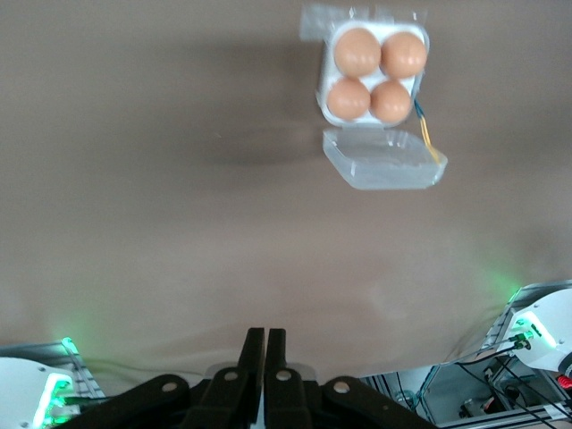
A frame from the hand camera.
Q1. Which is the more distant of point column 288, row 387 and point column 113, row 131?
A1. Point column 113, row 131 sits farther back.

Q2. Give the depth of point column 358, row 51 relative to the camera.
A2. Roughly 32.2 cm.

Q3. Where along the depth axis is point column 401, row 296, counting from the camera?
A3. 63.8 cm.

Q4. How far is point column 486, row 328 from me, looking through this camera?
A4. 77.7 cm or so.

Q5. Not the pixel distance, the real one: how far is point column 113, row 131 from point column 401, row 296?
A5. roughly 53.4 cm

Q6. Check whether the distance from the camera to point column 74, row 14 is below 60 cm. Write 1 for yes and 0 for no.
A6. 1

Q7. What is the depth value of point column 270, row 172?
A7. I'd say 43.1 cm.

